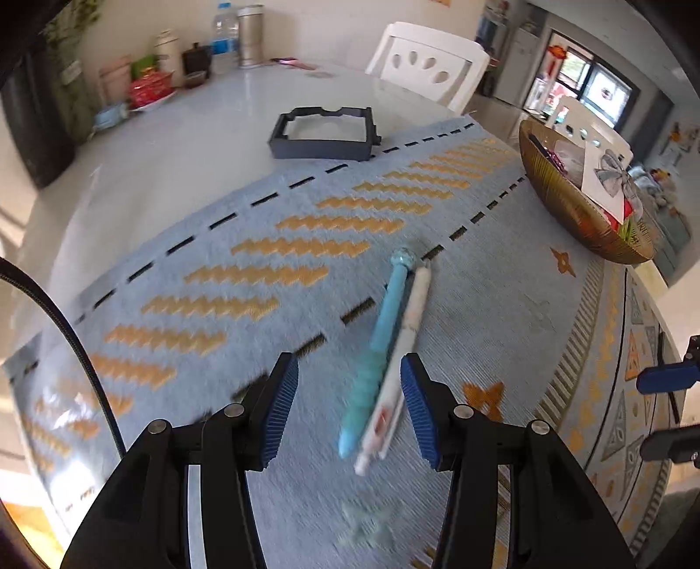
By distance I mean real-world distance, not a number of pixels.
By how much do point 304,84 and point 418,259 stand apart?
1.477 feet

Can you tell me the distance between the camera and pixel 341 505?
109mm

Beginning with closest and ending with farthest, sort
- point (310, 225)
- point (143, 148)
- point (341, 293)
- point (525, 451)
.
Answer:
1. point (525, 451)
2. point (341, 293)
3. point (310, 225)
4. point (143, 148)

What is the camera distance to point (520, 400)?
0.478 feet

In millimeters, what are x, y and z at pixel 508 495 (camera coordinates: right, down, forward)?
(103, 130, 111)

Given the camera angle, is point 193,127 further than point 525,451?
Yes

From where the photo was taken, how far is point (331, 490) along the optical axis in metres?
0.113

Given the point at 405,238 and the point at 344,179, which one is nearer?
the point at 405,238

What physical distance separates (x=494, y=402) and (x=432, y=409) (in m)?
0.101

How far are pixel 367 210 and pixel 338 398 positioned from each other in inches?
5.86

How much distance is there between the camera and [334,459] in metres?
0.122

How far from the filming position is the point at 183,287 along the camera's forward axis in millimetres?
163

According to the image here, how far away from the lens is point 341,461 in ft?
0.401

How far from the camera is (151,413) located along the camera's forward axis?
4.63 inches

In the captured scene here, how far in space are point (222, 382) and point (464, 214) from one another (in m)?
0.242

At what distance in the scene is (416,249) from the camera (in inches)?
7.87

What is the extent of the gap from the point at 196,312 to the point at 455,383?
0.559 feet

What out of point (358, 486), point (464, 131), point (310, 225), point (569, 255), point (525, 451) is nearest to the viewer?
point (525, 451)

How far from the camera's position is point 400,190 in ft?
0.773

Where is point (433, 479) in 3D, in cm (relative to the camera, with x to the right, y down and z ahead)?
(4.9, 10.5, 11.9)

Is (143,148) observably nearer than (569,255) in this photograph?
No

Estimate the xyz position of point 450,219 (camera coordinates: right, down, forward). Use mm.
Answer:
(94, -65, 224)

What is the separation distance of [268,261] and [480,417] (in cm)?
15.8
